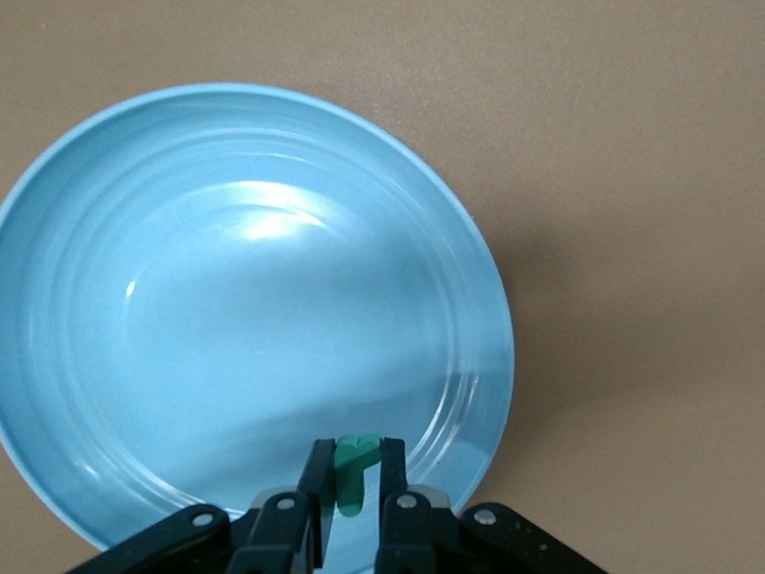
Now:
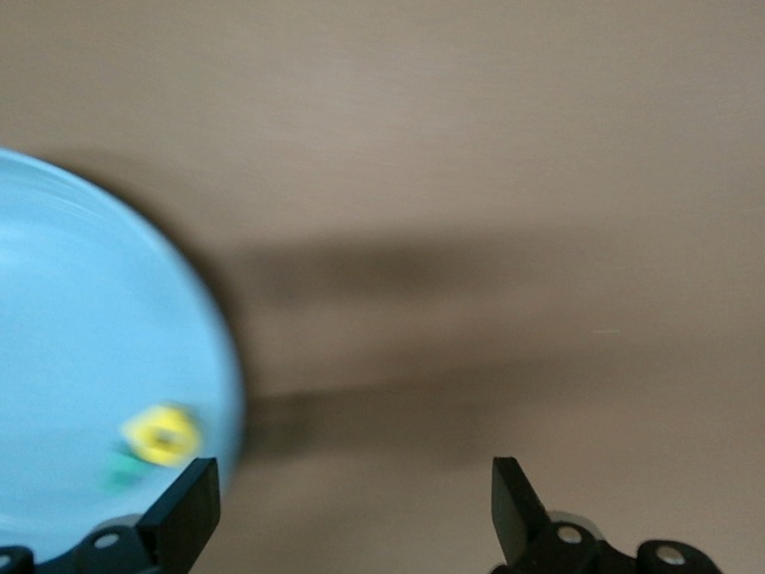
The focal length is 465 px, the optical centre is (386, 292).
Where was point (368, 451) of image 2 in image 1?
[635, 380]
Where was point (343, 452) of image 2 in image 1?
[605, 386]
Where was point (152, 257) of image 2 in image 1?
[377, 184]
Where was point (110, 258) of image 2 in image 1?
[326, 198]
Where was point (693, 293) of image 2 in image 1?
out of view
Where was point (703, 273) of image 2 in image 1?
out of view
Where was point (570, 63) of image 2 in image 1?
out of view
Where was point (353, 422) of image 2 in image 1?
[614, 348]
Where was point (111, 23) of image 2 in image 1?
out of view
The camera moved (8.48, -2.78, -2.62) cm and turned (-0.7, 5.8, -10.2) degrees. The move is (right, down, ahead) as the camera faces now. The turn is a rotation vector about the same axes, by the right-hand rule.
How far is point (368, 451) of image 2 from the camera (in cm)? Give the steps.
Match in image 1: (635, 380)
Lens distortion: small
Corrected for the turn = (635, 380) rotated by (0.7, -5.8, 10.2) degrees = (559, 407)
Shift in x = 559 - 368 = 191 px
Pixels from centre = 559 - 386 = 173 px
Depth = (focal length · move right - pixels from centre · move ahead) / shift = (465 · 8.48 - 173 · (-2.62)) / 191 = (3943.2 - (-453.26)) / 191 = 4396.46 / 191 = 23.0 cm
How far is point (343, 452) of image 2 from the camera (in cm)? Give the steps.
Match in image 1: (605, 386)
Lens distortion: small
Corrected for the turn = (605, 386) rotated by (0.7, -5.8, 10.2) degrees = (531, 408)
Shift in x = 531 - 343 = 188 px
Pixels from centre = 531 - 386 = 145 px
Depth = (focal length · move right - pixels from centre · move ahead) / shift = (465 · 8.48 - 145 · (-2.62)) / 188 = (3943.2 - (-379.9)) / 188 = 4323.1 / 188 = 23.0 cm
